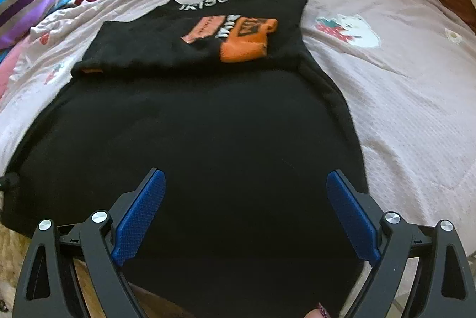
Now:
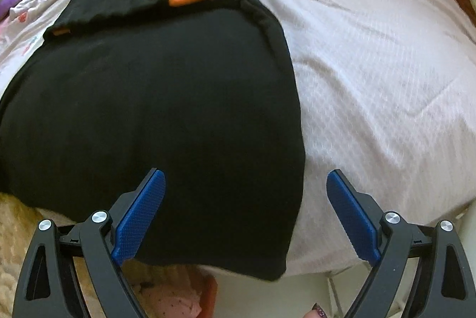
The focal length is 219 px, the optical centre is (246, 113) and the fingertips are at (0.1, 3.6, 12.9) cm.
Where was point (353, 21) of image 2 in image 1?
[405, 87]
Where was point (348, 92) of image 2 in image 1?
[406, 176]
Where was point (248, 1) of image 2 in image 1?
[309, 67]
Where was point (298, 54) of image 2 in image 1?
[364, 135]
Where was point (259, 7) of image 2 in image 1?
[322, 76]
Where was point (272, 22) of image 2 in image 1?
[337, 96]
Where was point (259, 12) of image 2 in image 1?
[323, 84]
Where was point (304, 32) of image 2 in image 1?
[367, 107]
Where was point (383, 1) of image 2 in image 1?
[425, 58]
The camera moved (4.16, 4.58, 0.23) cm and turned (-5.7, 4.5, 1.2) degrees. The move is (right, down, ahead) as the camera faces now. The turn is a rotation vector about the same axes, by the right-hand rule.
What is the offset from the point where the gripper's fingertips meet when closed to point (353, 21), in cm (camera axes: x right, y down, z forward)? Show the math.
Match in image 1: (405, 87)
Lens distortion: too large to triangulate
Estimated depth: about 19.1 cm
Right of the camera: about 11.1 cm
Down from the camera: about -9.5 cm
From the fingertips = (right, down, depth) - fingertips = (11.1, -9.5, 19.1) - (0.1, 3.6, 12.9) = (11.0, -13.1, 6.2) cm
Would closing now pinch that exact spot? no
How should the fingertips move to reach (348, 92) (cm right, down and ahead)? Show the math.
Match in image 1: (406, 176)
Lens distortion: too large to triangulate
Estimated depth: about 13.9 cm
Right of the camera: about 7.1 cm
Down from the camera: about -1.4 cm
From the fingertips = (right, down, depth) - fingertips = (7.1, -1.4, 13.9) - (0.1, 3.6, 12.9) = (7.0, -5.0, 1.0) cm
Would closing now pinch that exact spot? no
